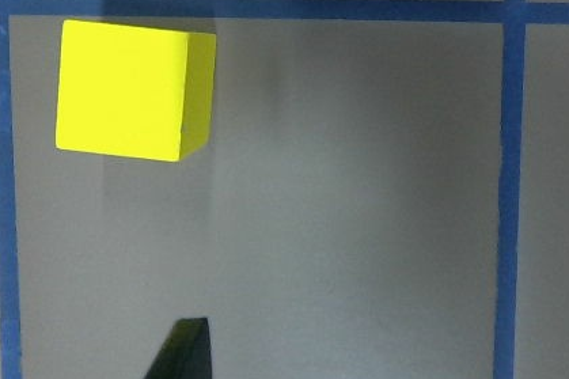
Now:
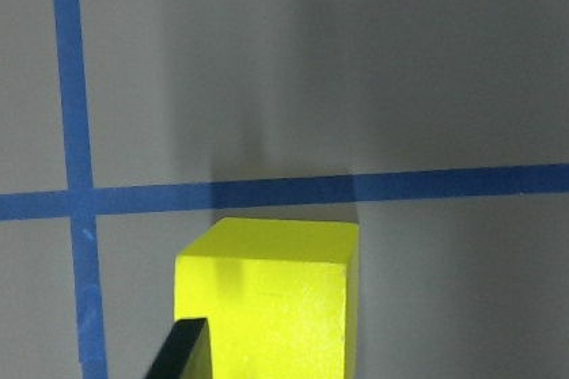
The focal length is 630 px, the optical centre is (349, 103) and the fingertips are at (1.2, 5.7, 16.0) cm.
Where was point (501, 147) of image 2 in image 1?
out of view
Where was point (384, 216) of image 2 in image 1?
[236, 30]
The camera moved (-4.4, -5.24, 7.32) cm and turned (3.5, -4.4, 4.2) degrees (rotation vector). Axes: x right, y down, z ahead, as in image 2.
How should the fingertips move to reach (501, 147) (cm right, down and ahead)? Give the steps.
Match in image 1: out of view, so can't triangulate
Depth ≈ 21.9 cm
Right of the camera = (x - centre x) * depth / focal length = (501 - 349) * 21.9 / 630 = 5.3 cm
Down from the camera = (y - centre y) * depth / focal length = (147 - 103) * 21.9 / 630 = 1.5 cm
From the fingertips = (right, down, depth) - fingertips = (5.3, 1.5, 21.9) - (1.2, 5.7, 16.0) = (4.1, -4.2, 5.9) cm
Would the fingertips close on that exact spot? no
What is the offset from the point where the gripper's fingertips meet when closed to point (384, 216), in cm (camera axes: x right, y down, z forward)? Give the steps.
Match in image 1: (236, 30)
Lens distortion: small
Without the rotation = (236, 30) rotated by (-3.5, 4.4, -4.2) degrees = (282, 76)
Shift in y = 76 - 216 = -140 px
Pixels from centre = 76 - 103 = -27 px
Depth = (focal length * move down - pixels from centre * move ahead) / shift = (630 * (-5.24) - (-27) * 7.32) / (-140) = (-3301.2 - (-197.64)) / (-140) = -3103.56 / (-140) = 22.2 cm
Right of the camera = (x - centre x) * depth / focal length = (384 - 349) * 22.2 / 630 = 1.2 cm
Down from the camera = (y - centre y) * depth / focal length = (216 - 103) * 22.2 / 630 = 4.0 cm
From the fingertips = (right, down, depth) - fingertips = (1.2, 4.0, 22.2) - (1.2, 5.7, 16.0) = (0.0, -1.7, 6.2) cm
Would the fingertips close on that exact spot? no
